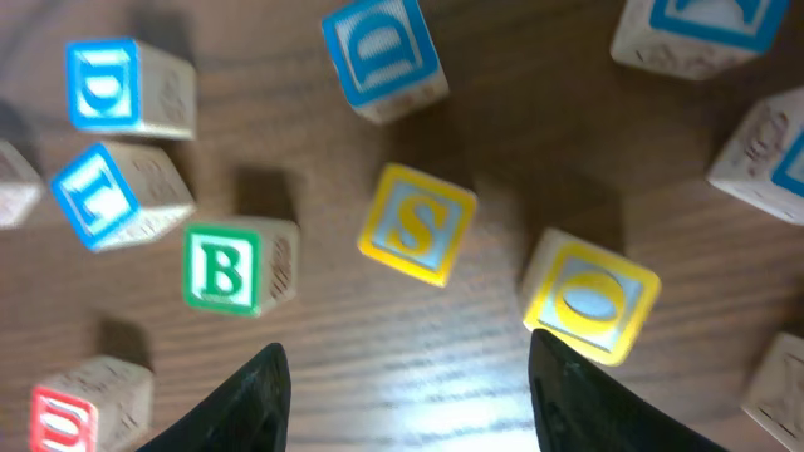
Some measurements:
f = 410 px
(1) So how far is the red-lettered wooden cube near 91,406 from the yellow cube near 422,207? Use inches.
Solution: About 6.1 inches apart.
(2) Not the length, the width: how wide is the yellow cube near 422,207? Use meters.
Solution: I'd estimate 0.029 meters.
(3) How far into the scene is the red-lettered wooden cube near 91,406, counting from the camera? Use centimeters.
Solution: 15.9 centimeters from the camera.
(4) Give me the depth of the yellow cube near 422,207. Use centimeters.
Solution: I'd estimate 12.5 centimeters.
